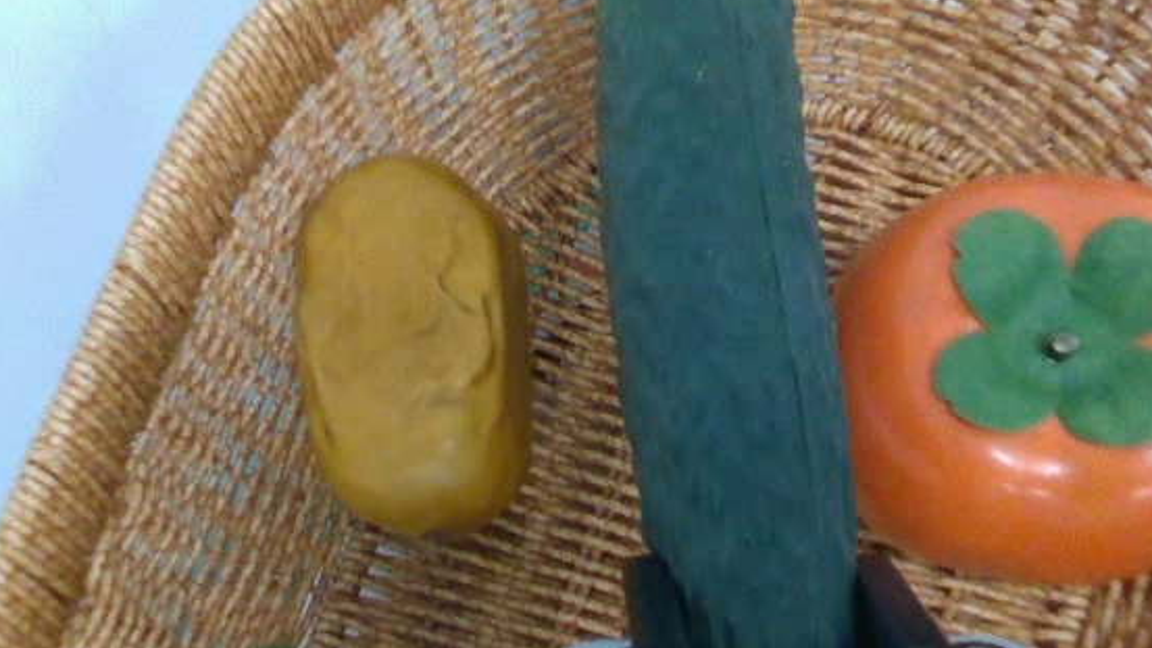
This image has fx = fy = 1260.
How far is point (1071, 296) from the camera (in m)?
0.241
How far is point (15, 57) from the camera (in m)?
0.375
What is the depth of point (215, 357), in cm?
29.5
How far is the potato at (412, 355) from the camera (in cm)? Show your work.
Physical span ≈ 8.5 cm
Edges: (408, 156), (417, 535)
Span in the image = sqrt((417 - 408)^2 + (535 - 156)^2) = 379 px
Distance = focal length * physical span / span in the image = 1260 * 8.5 / 379 = 28.3 cm
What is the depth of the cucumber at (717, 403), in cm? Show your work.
Physical span ≈ 3.0 cm
Edges: (624, 417), (841, 386)
Span in the image = sqrt((841 - 624)^2 + (417 - 386)^2) = 219 px
Distance = focal length * physical span / span in the image = 1260 * 3.0 / 219 = 17.3 cm
